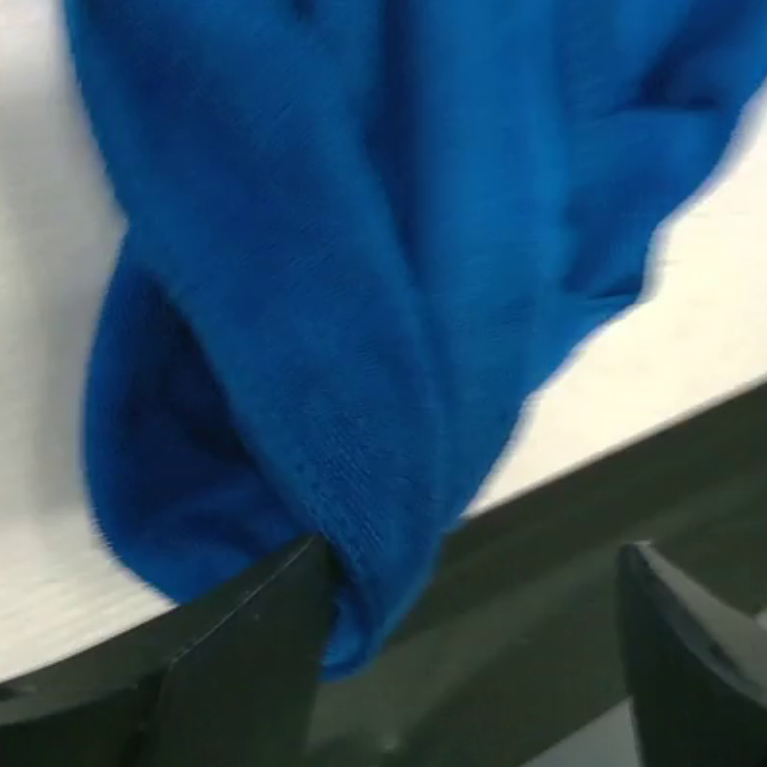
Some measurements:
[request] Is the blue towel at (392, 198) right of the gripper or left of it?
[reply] left
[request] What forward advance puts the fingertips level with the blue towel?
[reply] around 2.5 inches
